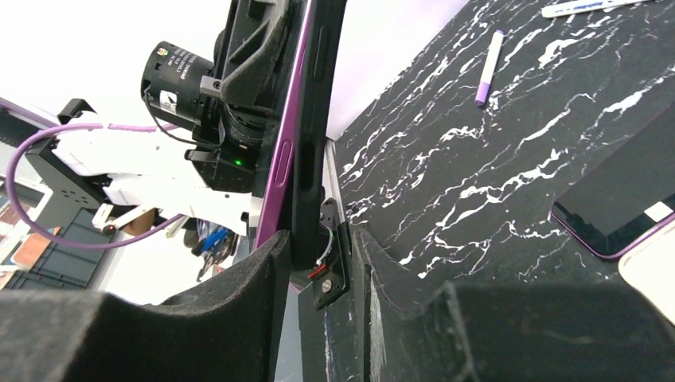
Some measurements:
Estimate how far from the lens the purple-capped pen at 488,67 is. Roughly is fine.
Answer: 458 mm
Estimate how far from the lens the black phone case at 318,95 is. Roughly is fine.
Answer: 122 mm
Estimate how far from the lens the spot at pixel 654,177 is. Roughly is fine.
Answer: 257 mm
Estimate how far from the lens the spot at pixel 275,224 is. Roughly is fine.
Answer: 138 mm
